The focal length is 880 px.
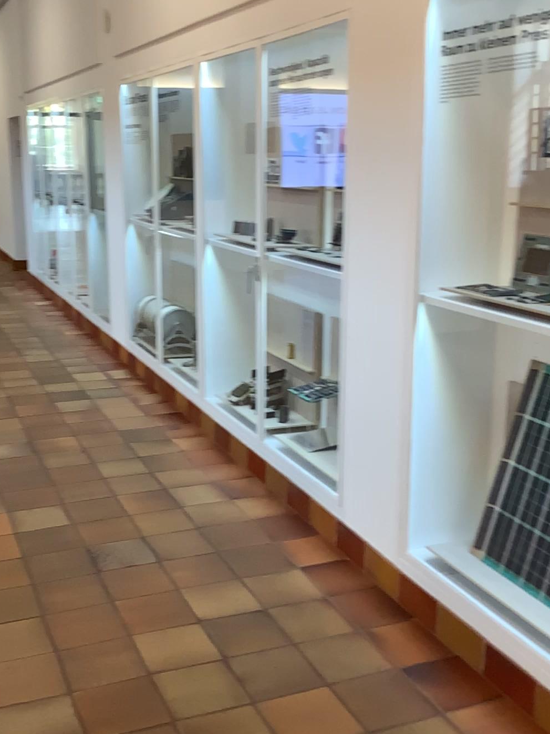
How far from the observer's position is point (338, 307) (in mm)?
3478

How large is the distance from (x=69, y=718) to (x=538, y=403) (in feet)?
5.84

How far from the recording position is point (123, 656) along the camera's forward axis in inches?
115

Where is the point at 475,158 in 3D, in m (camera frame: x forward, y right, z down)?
(3.16, 0.72, -0.75)

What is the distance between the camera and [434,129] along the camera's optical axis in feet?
9.96

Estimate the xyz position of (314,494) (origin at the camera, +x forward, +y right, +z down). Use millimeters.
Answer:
(3980, 173, 569)

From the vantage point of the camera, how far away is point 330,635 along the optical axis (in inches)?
121

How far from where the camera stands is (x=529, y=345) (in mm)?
2999

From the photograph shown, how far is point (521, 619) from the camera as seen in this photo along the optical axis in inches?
110

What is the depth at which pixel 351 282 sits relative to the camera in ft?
11.1

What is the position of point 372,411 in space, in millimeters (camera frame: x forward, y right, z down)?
(3388, 368, 169)

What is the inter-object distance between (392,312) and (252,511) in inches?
53.1

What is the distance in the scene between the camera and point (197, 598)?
3.30 metres

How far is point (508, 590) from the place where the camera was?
9.51 feet

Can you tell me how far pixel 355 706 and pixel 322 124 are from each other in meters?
2.86

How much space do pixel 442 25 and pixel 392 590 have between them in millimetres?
2023

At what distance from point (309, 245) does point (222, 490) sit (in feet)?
4.27
